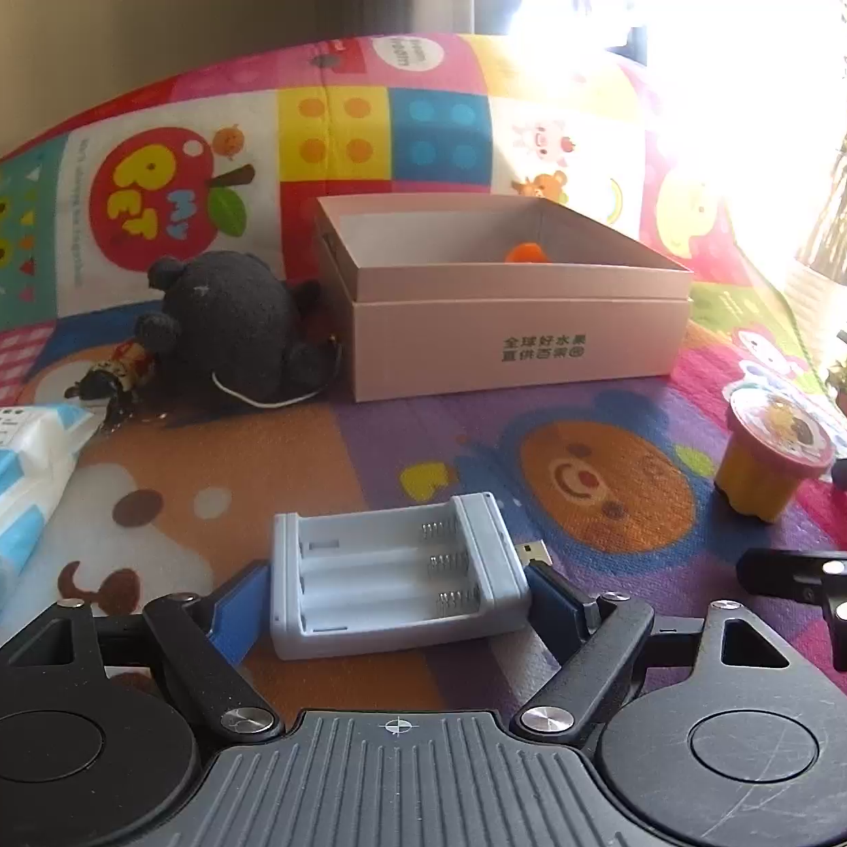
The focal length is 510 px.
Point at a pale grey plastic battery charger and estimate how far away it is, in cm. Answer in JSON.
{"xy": [394, 577], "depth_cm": 14.6}
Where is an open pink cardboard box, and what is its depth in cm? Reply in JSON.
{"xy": [505, 326], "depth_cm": 23.6}
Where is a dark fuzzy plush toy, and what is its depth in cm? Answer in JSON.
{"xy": [238, 326], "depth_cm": 20.8}
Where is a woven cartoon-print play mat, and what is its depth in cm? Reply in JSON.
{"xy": [599, 420], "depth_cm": 24.2}
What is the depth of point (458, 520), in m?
0.15
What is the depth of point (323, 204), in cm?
35.1
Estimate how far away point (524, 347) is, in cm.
24.5
